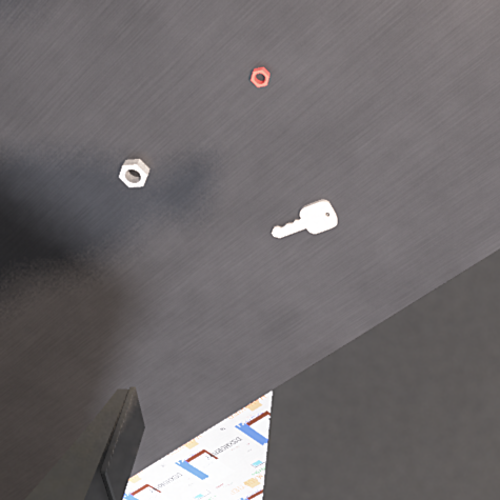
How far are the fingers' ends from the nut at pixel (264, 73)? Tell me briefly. Estimated at 27 cm.
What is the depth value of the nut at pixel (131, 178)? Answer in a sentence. It's about 42 cm away.
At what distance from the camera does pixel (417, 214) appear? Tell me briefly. Somewhere near 44 cm.
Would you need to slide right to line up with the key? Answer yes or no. No.
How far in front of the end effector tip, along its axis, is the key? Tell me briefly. Roughly 27 cm ahead of the tips.
